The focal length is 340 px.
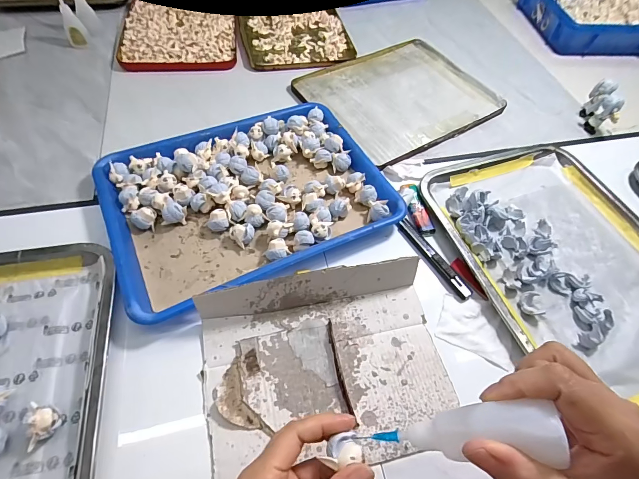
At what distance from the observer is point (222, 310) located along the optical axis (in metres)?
0.340

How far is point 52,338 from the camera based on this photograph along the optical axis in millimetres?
332

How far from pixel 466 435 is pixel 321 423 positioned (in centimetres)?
9.1

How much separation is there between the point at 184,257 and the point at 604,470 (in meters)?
0.377

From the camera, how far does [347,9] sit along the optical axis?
2.324ft

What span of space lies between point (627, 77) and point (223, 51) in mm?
725

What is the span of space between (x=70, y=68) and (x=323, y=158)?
17.52 inches

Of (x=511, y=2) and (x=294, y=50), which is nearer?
(x=294, y=50)

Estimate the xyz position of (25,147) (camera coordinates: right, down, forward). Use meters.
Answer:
(-0.395, -0.124, 0.463)

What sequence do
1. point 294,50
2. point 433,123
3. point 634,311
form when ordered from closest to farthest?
point 634,311, point 433,123, point 294,50

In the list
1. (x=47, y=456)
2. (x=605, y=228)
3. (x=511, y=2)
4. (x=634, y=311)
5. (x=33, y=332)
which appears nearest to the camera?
(x=47, y=456)

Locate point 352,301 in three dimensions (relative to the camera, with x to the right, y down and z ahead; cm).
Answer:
(3.7, 6.9, 37.9)

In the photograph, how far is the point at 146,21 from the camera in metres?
0.625

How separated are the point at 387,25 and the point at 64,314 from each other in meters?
0.726

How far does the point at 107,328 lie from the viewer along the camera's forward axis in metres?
0.324

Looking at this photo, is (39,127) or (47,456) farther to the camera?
(39,127)

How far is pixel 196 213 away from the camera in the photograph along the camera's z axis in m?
0.423

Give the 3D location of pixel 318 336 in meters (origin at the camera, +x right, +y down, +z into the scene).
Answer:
(-0.001, 0.100, 0.353)

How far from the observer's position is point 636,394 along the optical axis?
0.344 metres

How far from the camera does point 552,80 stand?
618mm

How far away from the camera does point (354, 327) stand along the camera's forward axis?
0.365 meters

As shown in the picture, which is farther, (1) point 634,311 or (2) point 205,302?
(1) point 634,311

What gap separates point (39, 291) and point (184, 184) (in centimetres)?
18.6
